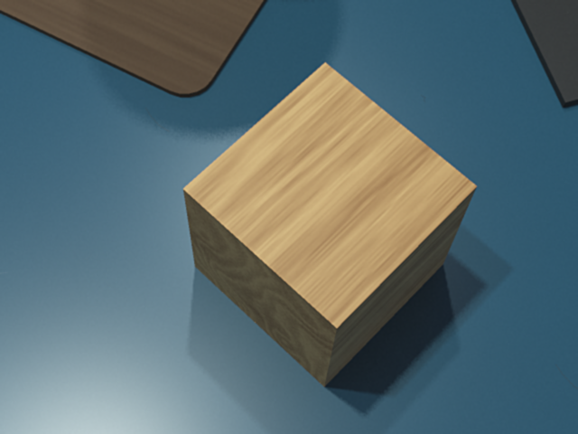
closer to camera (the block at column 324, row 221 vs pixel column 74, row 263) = block at column 324, row 221
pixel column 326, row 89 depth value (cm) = 29.3
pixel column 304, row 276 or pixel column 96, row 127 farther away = pixel column 96, row 127
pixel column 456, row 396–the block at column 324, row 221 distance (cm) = 7.8
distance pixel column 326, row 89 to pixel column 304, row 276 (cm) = 5.7
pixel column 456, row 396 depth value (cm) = 31.5
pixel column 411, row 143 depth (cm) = 28.6
